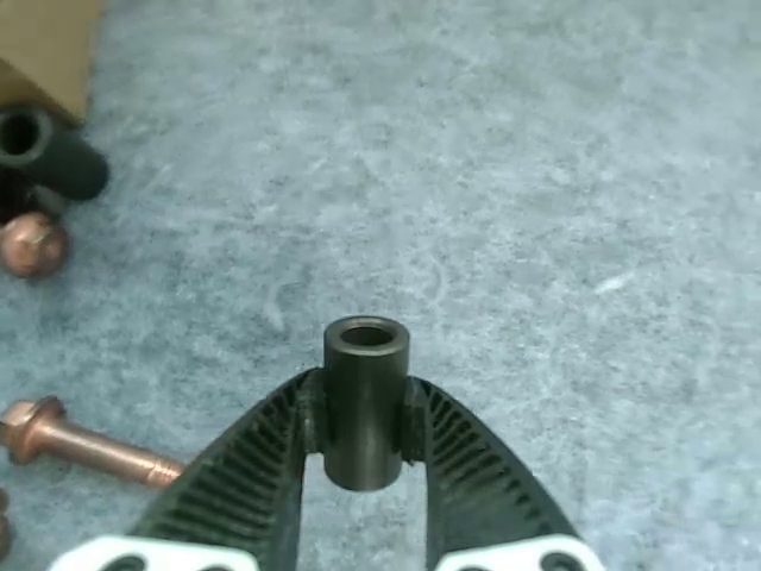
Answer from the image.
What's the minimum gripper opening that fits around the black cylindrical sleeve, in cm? 1.6 cm.
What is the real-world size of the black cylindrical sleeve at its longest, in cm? 3.8 cm.
